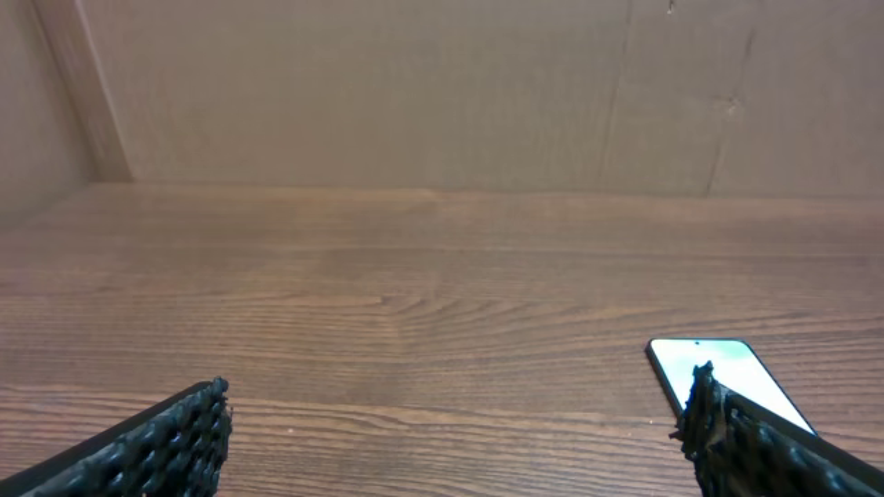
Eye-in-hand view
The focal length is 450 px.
Query: Are my fingertips within 22 cm of the phone?
A: Yes B: No
Result: B
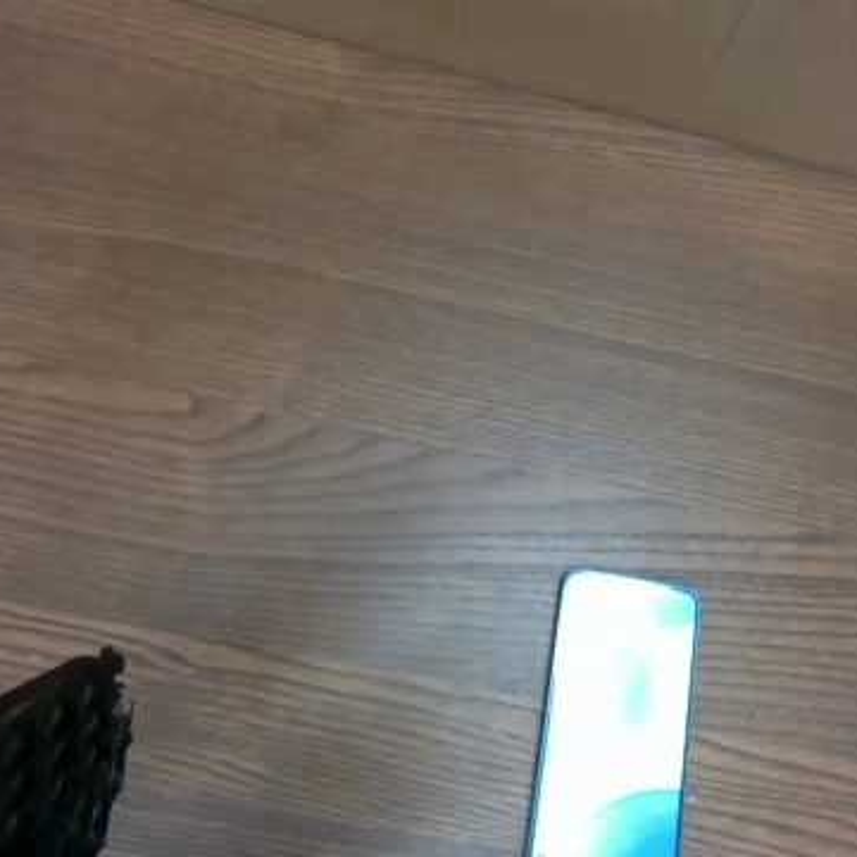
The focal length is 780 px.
Query: Are my fingertips within 46 cm of the phone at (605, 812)?
A: No B: Yes
Result: B
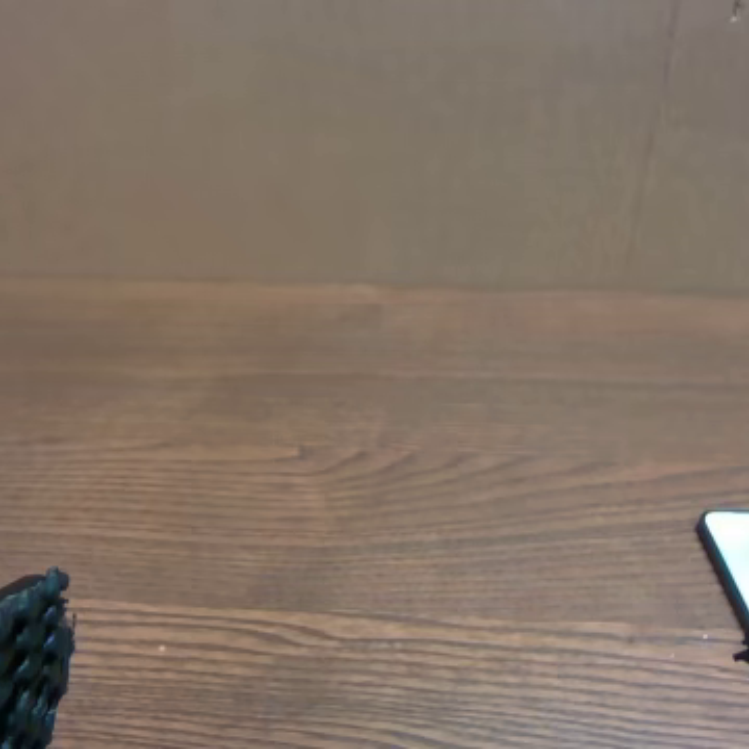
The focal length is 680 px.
Query: Are my fingertips within 10 cm of the phone?
A: No B: Yes
Result: A
